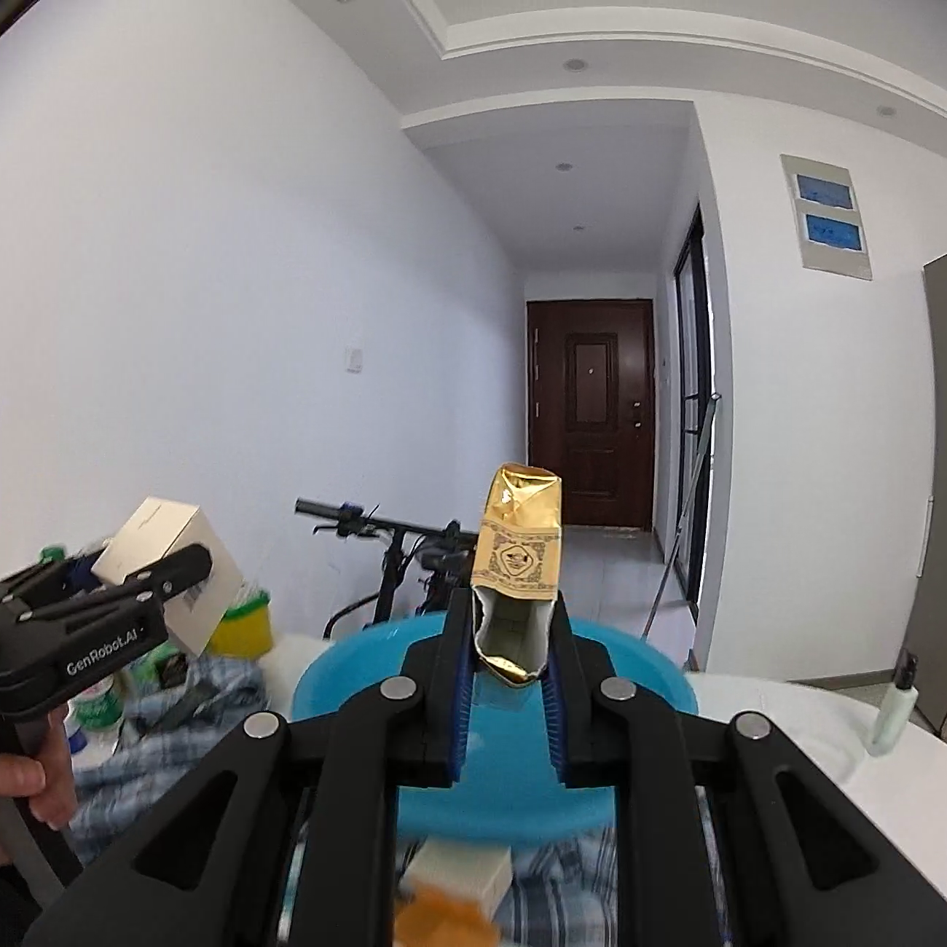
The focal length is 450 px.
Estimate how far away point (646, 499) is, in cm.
407.3
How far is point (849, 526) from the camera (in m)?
1.272
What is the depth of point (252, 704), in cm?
40.8
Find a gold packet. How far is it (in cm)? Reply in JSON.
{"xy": [520, 540], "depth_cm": 10.9}
